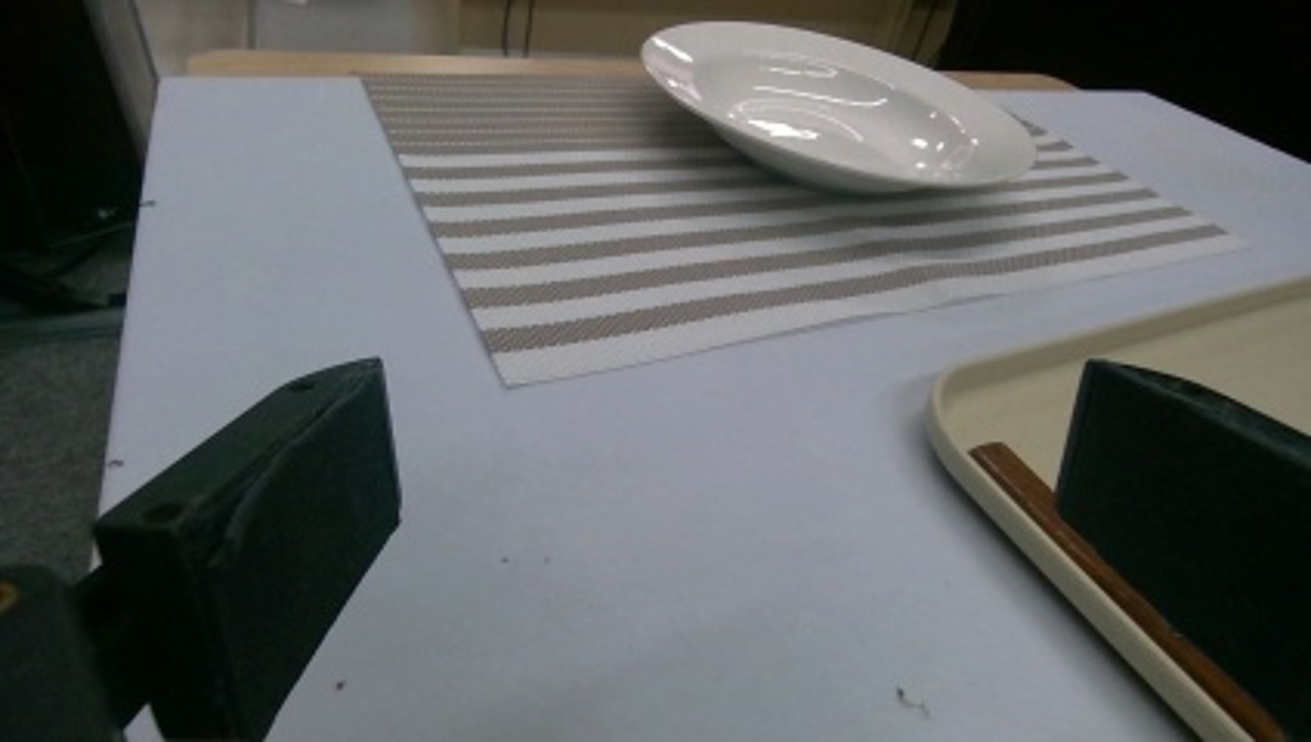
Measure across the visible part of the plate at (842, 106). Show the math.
Actual size: about 20.2 cm
Edges: (641, 48), (1022, 175)
Size in the image = sqrt((1022 - 641)^2 + (175 - 48)^2) = 402 px
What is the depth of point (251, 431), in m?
0.068
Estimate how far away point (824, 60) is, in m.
0.426
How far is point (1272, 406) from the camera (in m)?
0.263
